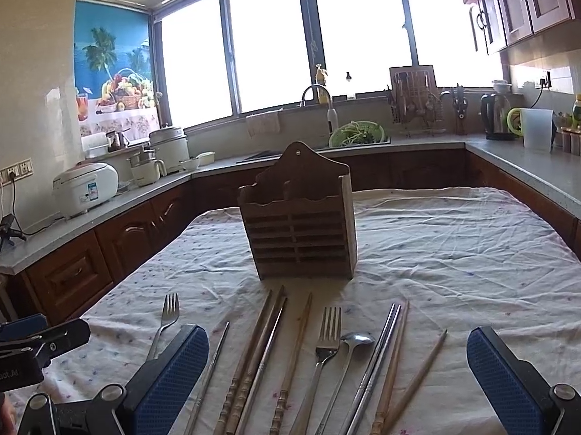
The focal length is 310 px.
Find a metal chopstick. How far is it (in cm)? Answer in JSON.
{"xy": [199, 399], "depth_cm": 24.0}
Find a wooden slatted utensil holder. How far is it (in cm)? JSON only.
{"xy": [300, 234], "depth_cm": 41.1}
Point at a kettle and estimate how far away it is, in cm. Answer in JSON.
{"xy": [496, 118], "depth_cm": 124.7}
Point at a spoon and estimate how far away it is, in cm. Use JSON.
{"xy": [358, 340], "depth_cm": 29.9}
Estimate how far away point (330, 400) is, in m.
0.232
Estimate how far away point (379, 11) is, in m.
1.698
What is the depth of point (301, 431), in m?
0.206
